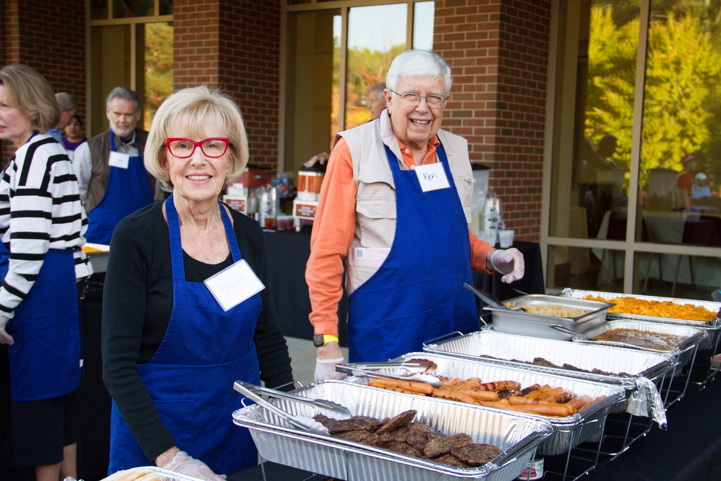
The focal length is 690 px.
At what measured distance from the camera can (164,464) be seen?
5.06ft

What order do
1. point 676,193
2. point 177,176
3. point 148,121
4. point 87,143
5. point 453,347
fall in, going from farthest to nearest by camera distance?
point 148,121 > point 676,193 > point 87,143 > point 453,347 > point 177,176

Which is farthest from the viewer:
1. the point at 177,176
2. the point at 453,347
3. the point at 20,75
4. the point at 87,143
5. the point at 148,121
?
the point at 148,121

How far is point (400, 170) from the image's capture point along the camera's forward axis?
2.36 meters

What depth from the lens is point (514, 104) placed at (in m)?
5.77

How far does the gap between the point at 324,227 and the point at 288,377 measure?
53 cm

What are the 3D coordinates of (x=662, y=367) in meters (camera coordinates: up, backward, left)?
(-0.35, -1.91, -0.83)

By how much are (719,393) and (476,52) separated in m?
3.89

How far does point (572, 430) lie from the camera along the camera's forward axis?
1468mm

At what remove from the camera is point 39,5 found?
28.1 feet

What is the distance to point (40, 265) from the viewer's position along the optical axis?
252 centimetres

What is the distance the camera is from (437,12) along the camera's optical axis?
18.9 feet

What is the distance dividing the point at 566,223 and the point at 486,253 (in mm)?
3936

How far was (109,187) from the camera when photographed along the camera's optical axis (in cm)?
484

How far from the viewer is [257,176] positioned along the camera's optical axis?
6.01 meters

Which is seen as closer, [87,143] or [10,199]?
[10,199]

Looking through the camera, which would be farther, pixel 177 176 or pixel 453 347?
pixel 453 347

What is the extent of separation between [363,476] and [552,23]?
221 inches

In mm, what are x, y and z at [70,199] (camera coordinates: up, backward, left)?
(156, -2680, 1116)

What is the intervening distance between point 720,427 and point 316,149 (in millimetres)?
5938

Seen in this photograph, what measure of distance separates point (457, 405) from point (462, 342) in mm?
696

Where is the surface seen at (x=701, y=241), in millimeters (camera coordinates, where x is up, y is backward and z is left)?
(-9, -5605, -2750)

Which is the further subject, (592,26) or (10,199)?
(592,26)
